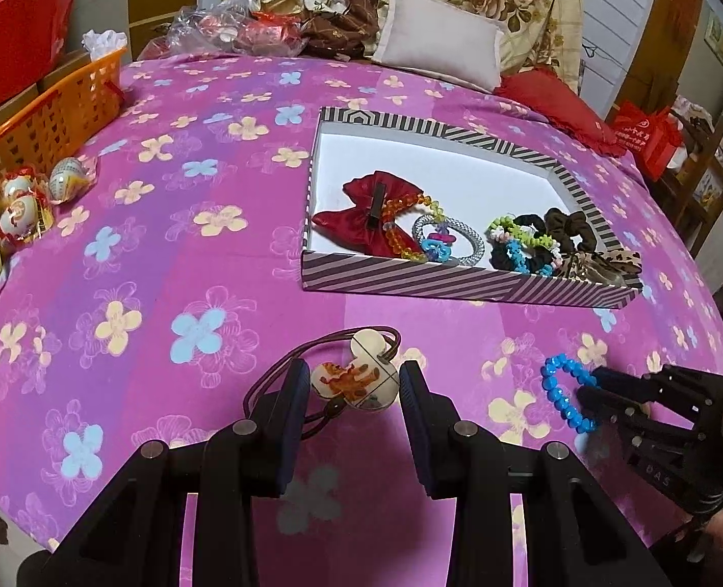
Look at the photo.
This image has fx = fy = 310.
> How far does the camera sit from the striped box at (397, 275) (centimeters)?
around 19.2 centimetres
> Estimate the distance from the camera to the red bow at (362, 212). (Unit: centimeters)
around 23.3 centimetres
> Of the two, pixel (143, 407) and the red cushion at (556, 100), which one is farther back?
the red cushion at (556, 100)
> depth from camera for pixel (310, 479)
(Unit: centimeters)
around 13.7 centimetres
> Looking at this photo, is pixel (234, 313) or the white pillow at (438, 38) farther from where the picture was taken?
the white pillow at (438, 38)
> Need depth of pixel (111, 430) from the camera. (Unit: centimeters)
around 12.5 centimetres
